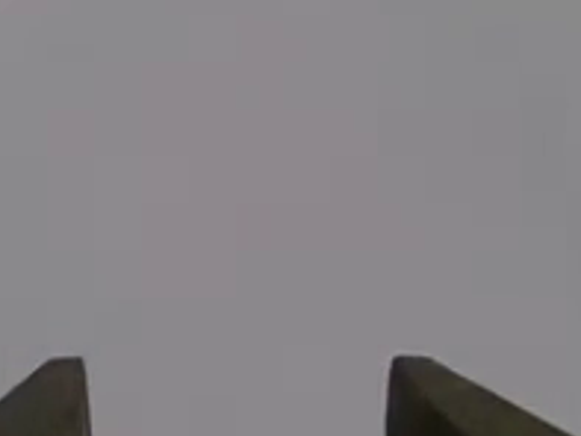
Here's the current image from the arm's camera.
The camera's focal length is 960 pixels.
Pixel column 4, row 157 appears at a camera distance of 24.1 centimeters.
The range from the camera to pixel column 317, row 122 is 28.0 centimeters.
In this image, pixel column 346, row 281 is behind pixel column 491, row 405 by roughly 16.3 centimeters.
A string stretched from pixel column 405, row 198 to pixel column 317, row 122 would measure 3.3 centimeters.
The distance of pixel column 346, row 281 from pixel column 505, row 60 is about 10.3 centimeters.
From the lens, pixel column 405, row 198 is about 27.7 centimeters away.
The vector from pixel column 204, row 4 to pixel column 4, row 157 has a length of 8.3 centimeters.
Pixel column 505, row 60 is at a depth of 31.7 centimeters.
